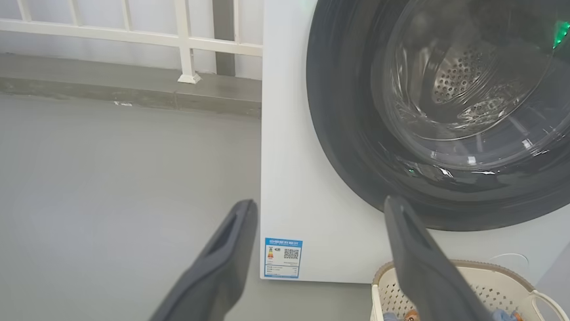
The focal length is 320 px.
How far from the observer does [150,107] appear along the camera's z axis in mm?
1280

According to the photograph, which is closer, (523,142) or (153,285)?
(523,142)

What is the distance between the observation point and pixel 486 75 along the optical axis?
435 mm

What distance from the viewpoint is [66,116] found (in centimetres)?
119.2

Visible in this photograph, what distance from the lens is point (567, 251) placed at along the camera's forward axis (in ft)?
2.419

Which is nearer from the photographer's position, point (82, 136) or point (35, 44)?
point (82, 136)

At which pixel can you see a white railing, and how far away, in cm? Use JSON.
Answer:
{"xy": [75, 29], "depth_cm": 119.8}

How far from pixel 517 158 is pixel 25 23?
4.981 feet

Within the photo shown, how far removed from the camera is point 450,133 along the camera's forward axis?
48.6cm

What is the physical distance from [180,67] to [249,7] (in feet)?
1.354

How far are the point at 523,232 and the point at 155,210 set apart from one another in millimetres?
786

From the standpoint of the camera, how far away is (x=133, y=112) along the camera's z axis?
1244 mm

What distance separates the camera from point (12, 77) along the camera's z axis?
1240mm

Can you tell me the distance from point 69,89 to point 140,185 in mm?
630

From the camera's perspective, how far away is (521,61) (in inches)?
16.28

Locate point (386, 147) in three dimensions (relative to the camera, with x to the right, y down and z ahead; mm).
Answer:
(143, -18, 445)

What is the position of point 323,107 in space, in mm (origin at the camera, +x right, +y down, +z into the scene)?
(48, -66, 401)
